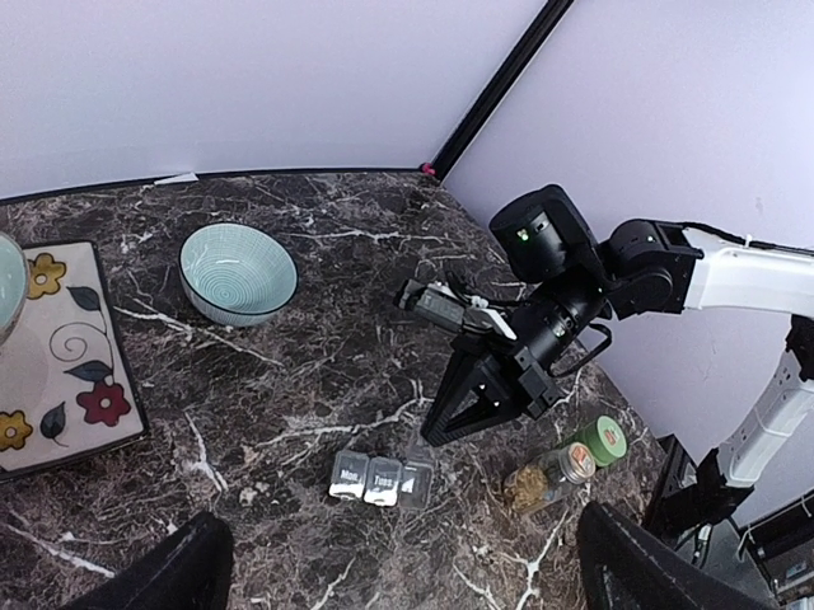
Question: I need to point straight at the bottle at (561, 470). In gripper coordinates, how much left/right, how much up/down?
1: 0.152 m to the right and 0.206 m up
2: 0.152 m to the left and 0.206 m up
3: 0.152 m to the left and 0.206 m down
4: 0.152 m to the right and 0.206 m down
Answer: 4

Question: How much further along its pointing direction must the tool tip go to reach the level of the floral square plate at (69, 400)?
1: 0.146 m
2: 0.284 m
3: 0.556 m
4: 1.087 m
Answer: 1

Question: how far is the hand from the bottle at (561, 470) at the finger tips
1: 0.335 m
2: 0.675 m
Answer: 1

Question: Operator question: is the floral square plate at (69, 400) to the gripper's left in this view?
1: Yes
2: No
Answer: 1

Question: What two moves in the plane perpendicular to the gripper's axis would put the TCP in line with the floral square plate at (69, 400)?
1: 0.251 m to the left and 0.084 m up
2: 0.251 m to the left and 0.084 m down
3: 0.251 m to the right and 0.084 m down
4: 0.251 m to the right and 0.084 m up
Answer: 2

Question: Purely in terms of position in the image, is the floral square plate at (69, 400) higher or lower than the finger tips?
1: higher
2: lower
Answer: 1

